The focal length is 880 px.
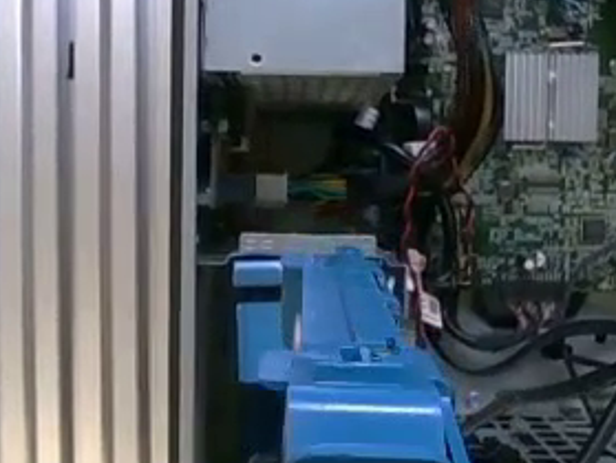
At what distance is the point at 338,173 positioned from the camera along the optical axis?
36.8 centimetres

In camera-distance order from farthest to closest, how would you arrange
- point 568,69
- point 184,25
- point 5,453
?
point 5,453 > point 568,69 > point 184,25

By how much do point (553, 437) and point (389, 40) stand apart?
20.9cm

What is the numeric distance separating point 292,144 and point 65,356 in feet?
0.517

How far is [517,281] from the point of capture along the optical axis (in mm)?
419

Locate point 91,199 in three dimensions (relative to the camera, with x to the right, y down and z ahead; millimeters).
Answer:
(-108, -16, 435)

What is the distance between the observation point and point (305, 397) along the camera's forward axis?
11.8 cm

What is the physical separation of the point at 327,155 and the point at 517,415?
154 mm

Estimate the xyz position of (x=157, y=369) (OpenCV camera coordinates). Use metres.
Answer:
(-0.076, 0.070, 0.440)

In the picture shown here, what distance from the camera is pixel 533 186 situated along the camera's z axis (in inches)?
16.41

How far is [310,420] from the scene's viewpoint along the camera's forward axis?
11.3 cm

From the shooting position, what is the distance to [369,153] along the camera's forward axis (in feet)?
1.214

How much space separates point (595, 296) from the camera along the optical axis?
43.0 cm

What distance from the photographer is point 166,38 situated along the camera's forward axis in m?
0.435

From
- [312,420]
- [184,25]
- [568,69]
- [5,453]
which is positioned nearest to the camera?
[312,420]

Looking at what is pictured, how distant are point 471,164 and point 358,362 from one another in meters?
0.238

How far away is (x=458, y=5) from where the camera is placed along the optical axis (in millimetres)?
346

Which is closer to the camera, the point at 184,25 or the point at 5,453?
the point at 184,25

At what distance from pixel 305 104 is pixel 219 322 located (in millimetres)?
106

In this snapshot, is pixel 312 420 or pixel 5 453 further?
pixel 5 453

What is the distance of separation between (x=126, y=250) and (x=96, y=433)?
0.094m

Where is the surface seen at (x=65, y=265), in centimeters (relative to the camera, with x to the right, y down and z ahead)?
(-12.2, 1.7, 43.5)

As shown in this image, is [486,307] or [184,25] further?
[486,307]
